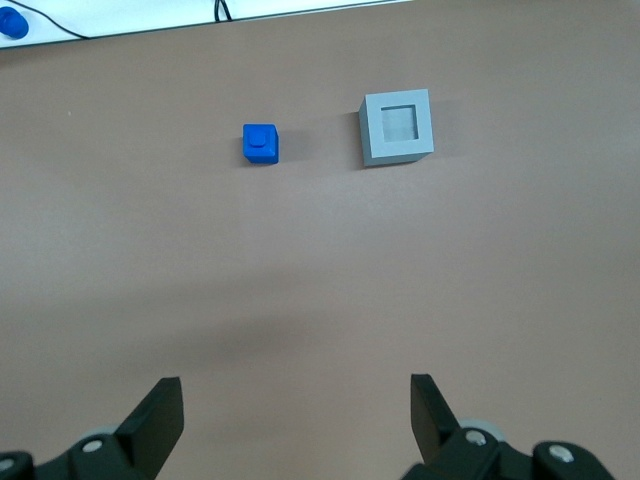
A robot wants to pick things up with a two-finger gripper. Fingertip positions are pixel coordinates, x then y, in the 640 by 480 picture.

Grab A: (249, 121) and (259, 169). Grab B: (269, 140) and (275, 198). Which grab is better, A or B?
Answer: A

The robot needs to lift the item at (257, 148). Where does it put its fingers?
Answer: [[239, 144], [283, 145]]

